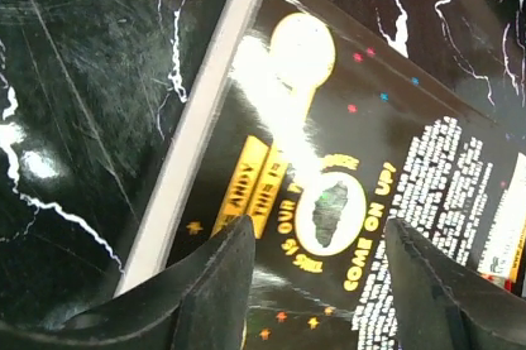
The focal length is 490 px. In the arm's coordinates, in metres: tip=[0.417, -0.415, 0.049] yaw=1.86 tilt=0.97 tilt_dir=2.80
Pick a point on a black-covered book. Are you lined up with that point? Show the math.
Black-covered book: at (311, 133)
Where the gripper would land if lowered vertically: (287, 215)
Offset right in the picture: about 0.009 m
Offset up in the picture: about 0.027 m
Picture right, in the arm's axes = (cos(yaw), sin(yaw)) = (cos(1.86), sin(1.86)) = (-0.285, 0.958)
Picture up, in the arm's axes = (-sin(yaw), cos(yaw)) = (-0.958, -0.285)
Move = offset right * picture right + offset up * picture up = 0.009 * (-0.285, 0.958) + 0.027 * (-0.958, -0.285) = (-0.028, 0.001) m
Goal = tip + move = (0.417, -0.415) + (-0.028, 0.001) = (0.389, -0.414) m
Distance to move = sqrt((-0.028)^2 + 0.001^2) = 0.028 m
Lined up (within 0.02 m)? 0.028 >= 0.02, so no
